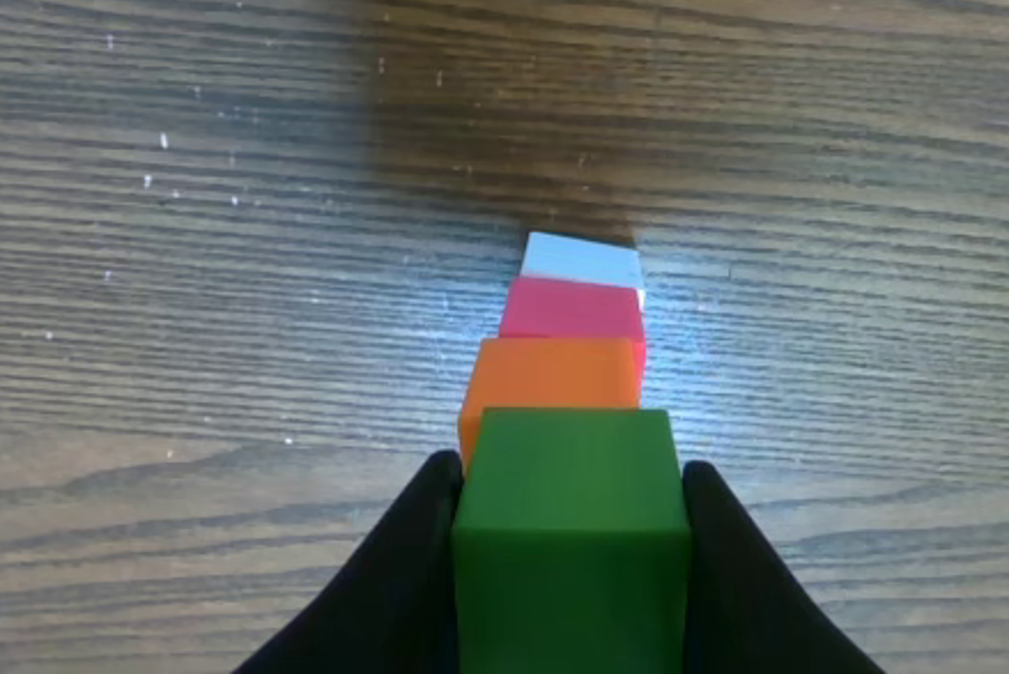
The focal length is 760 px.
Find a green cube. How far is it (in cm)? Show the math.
Location: (568, 537)
Endpoints: (453, 541), (688, 541)
Apparent size = 688 - 453 = 235 px
Actual size: about 2.4 cm
Distance = focal length * actual size / apparent size = 760 * 2.4 / 235 = 7.8 cm
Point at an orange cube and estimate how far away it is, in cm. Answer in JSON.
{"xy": [538, 373], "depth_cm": 11.5}
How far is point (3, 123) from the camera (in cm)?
16.9
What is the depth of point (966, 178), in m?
0.170
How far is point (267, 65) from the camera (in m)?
0.164
